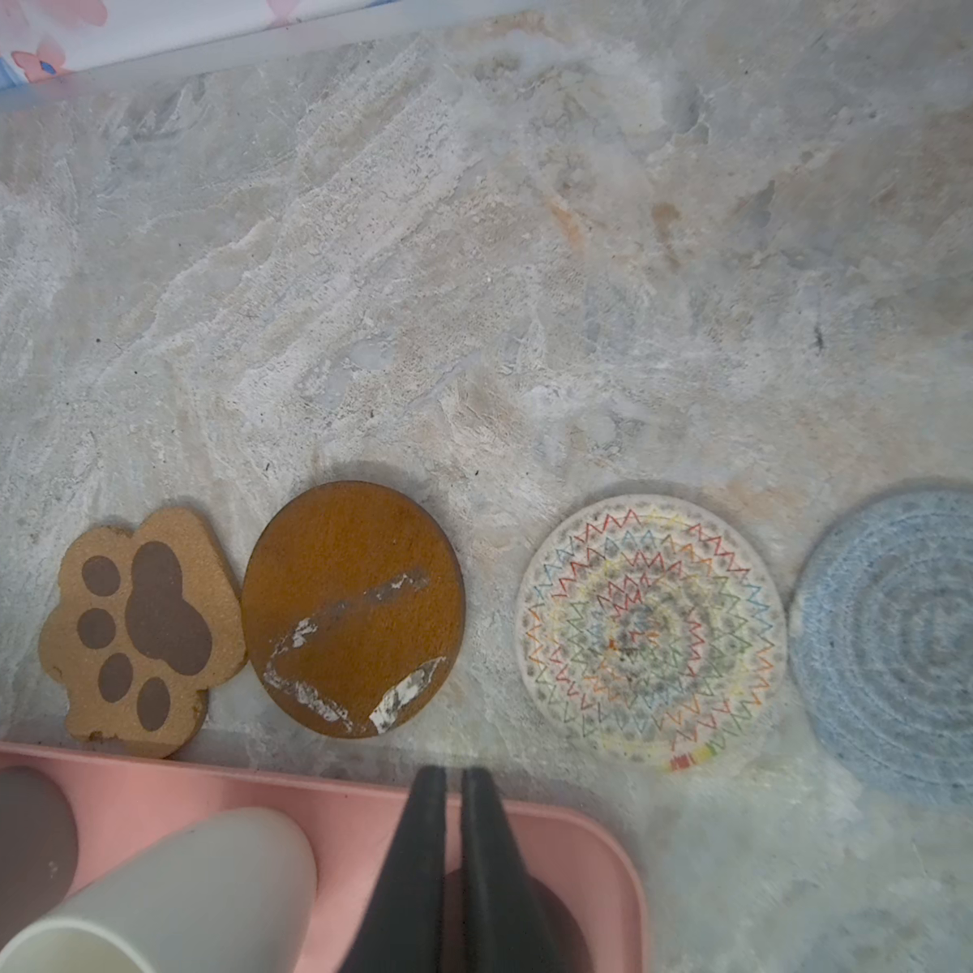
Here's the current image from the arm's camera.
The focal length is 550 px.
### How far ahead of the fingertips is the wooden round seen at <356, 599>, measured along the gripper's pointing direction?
Something like 14.5 cm.

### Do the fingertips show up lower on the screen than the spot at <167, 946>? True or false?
False.

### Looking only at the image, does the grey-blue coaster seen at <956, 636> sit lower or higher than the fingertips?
The grey-blue coaster seen at <956, 636> is higher in the image.

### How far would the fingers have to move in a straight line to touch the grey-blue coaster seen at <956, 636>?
About 21.9 cm from the grey-blue coaster seen at <956, 636>.

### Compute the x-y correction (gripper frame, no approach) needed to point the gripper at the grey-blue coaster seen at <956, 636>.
To line the gripper up with the grey-blue coaster seen at <956, 636> in its own frame, it should move 18.8 cm to the right and 5.2 cm down.

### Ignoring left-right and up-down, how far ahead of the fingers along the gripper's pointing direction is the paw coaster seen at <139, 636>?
About 16.0 cm, forward only.

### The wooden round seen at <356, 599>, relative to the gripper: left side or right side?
Left, no doubt.

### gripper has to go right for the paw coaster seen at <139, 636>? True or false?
false

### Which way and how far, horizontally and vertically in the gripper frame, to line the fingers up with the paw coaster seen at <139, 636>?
To center the paw coaster seen at <139, 636> on the tool axis, the gripper moves 16.9 cm to the left and 10.6 cm down.

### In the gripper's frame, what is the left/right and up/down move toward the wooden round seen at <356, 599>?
The in-plane displacement from the gripper axis to the wooden round seen at <356, 599> amounts to 5.1 cm to the left and 7.1 cm down.

